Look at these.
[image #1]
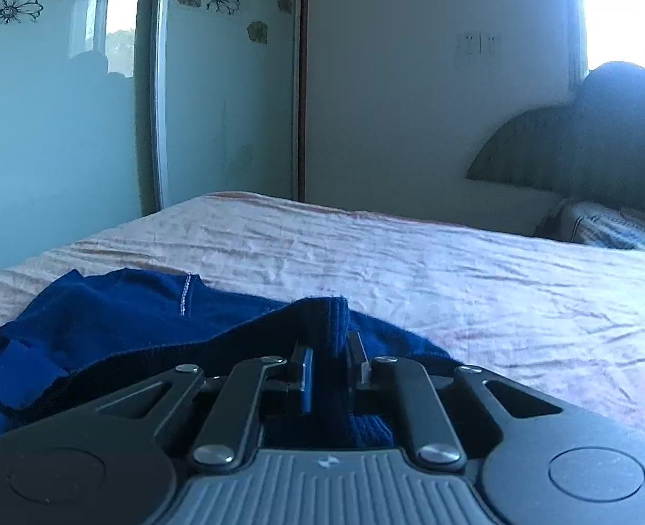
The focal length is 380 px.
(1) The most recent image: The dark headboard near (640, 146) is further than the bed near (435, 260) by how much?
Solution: approximately 49.8 centimeters
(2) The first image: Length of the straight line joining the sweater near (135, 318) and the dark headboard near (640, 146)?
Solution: approximately 161.8 centimeters
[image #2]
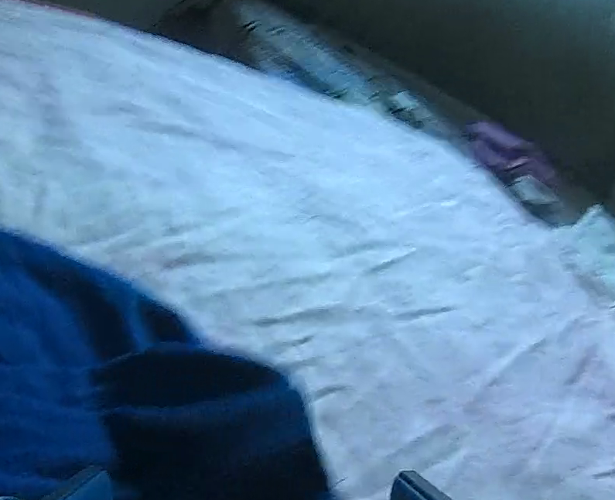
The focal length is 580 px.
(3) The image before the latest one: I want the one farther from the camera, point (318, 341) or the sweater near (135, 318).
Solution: the sweater near (135, 318)
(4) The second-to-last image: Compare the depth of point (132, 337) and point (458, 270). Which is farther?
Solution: point (458, 270)
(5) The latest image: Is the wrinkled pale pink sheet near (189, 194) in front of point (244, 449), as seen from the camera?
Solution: no
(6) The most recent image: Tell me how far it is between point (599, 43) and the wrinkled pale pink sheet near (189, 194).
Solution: approximately 184.4 centimeters
